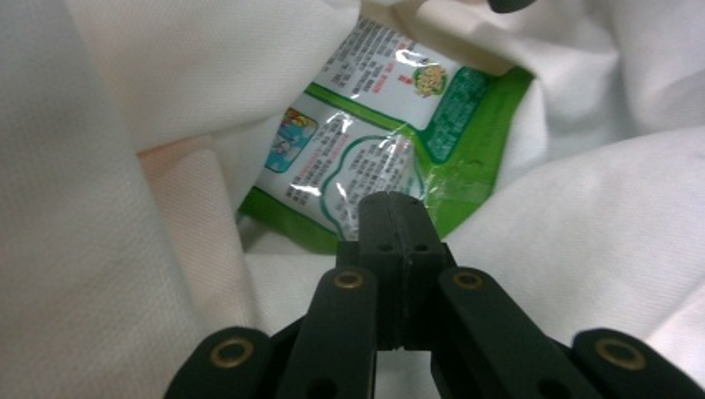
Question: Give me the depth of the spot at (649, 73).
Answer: about 5.4 inches

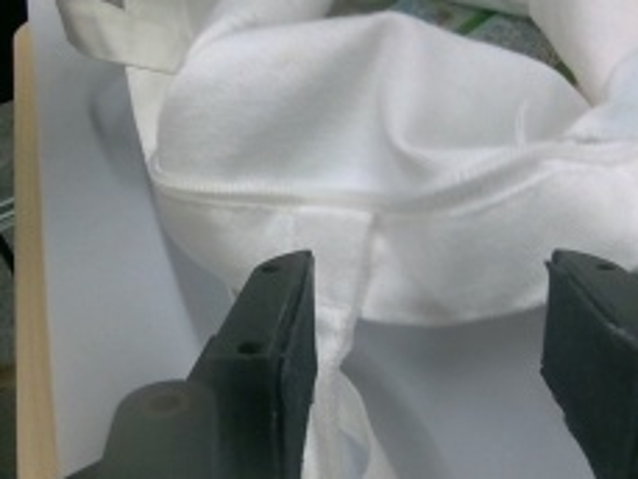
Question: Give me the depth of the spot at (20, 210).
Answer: about 13.0 inches

